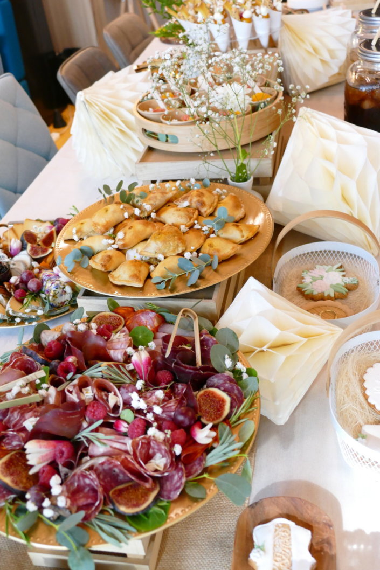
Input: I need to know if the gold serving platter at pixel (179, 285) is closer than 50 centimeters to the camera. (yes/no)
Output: no
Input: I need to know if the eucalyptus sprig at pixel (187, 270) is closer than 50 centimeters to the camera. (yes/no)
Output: no
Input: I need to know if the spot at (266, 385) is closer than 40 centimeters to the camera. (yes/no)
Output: no
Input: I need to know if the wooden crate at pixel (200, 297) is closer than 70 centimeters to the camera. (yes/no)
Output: no
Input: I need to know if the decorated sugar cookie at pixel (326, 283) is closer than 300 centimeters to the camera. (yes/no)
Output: yes
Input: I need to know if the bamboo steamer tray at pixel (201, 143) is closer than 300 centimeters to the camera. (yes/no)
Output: yes
